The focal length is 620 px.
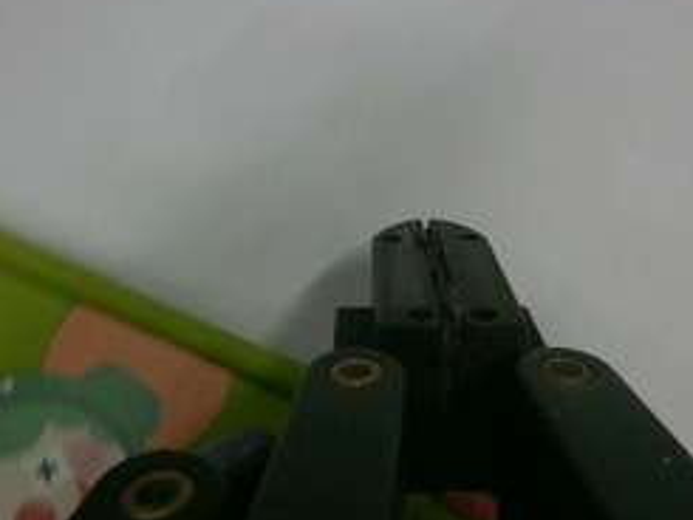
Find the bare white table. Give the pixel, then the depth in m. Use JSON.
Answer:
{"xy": [618, 86], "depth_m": 0.126}

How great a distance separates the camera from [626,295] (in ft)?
0.36

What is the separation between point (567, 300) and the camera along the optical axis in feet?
0.36

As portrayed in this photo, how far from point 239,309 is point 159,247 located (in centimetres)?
2.0

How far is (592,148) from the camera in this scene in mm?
121

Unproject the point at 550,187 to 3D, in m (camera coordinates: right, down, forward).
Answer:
(0.040, -0.014, 0.119)

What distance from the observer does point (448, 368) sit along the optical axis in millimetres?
73

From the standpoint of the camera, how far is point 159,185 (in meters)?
0.12

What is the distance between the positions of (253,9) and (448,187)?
6.0 cm

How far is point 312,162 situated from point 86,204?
45 mm

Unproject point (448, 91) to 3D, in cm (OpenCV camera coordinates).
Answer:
(2.1, -3.5, 12.7)

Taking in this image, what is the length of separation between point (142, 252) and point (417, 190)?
54 millimetres

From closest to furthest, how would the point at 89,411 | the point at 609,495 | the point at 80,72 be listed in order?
the point at 609,495
the point at 89,411
the point at 80,72

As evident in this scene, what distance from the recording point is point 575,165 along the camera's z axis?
12.0 cm

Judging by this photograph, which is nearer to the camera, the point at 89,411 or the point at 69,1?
the point at 89,411

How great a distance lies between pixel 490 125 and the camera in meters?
0.12

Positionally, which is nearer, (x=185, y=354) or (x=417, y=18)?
(x=185, y=354)

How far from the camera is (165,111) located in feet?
0.42
